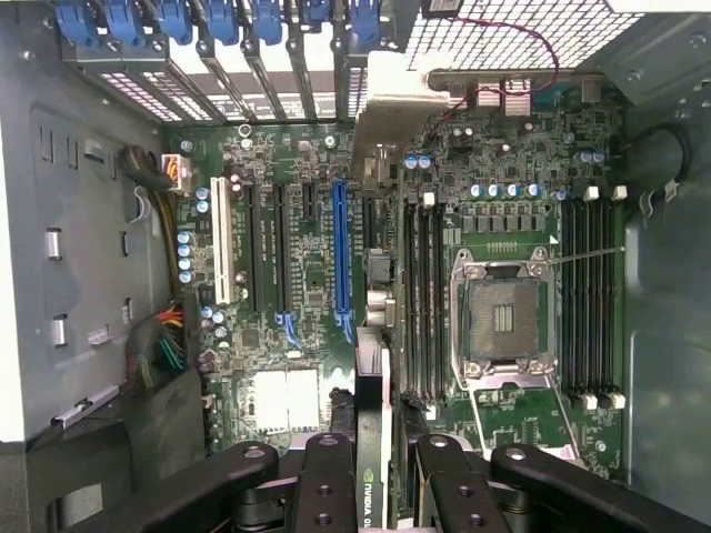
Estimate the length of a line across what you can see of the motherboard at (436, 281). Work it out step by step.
Actual size ≈ 31.6 cm
Edges: (184, 283), (623, 281)
Size in pixels = sqrt((623 - 184)^2 + (283 - 281)^2) = 439 px
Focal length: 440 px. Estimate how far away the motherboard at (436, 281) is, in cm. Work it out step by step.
Distance from the camera = focal length * actual size / size in pixels = 440 * 31.6 / 439 = 31.7 cm
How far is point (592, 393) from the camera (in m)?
0.31
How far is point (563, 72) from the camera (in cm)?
27.5
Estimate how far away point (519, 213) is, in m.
0.31
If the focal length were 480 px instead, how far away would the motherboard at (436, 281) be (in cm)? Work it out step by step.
Distance from the camera = focal length * actual size / size in pixels = 480 * 31.6 / 439 = 34.6 cm
